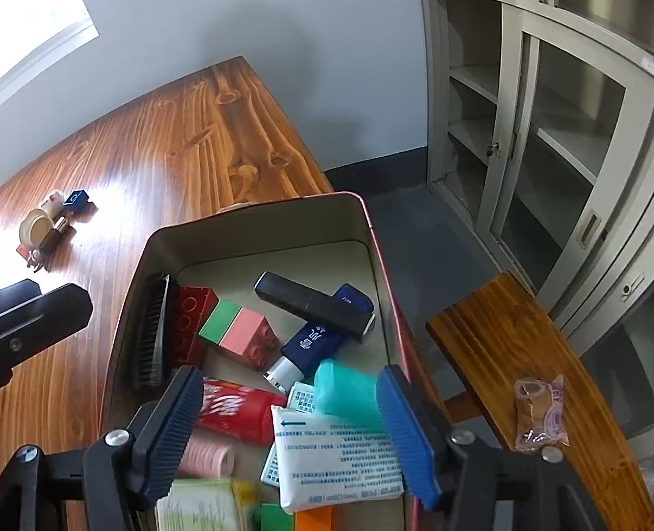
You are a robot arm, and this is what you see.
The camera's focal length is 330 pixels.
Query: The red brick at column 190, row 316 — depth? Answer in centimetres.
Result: 23.6 centimetres
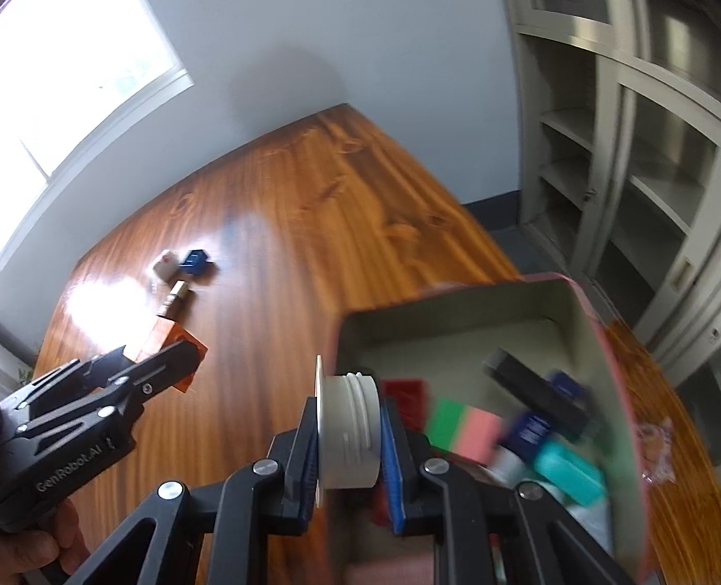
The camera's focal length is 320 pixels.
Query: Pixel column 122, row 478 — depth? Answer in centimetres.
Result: 23.7 centimetres
